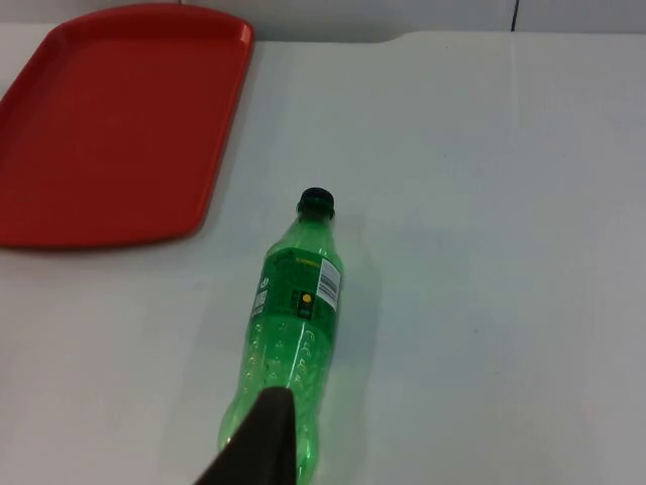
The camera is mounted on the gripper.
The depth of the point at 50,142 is 634mm.
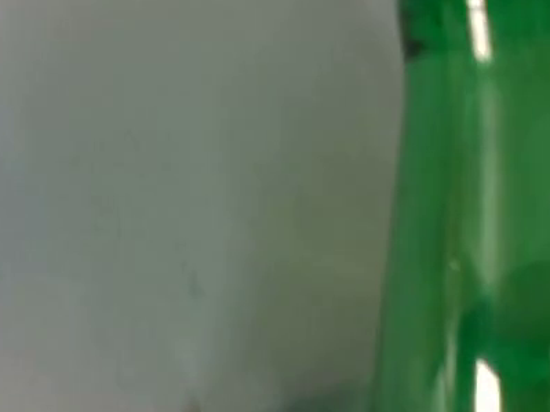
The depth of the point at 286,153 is 101mm.
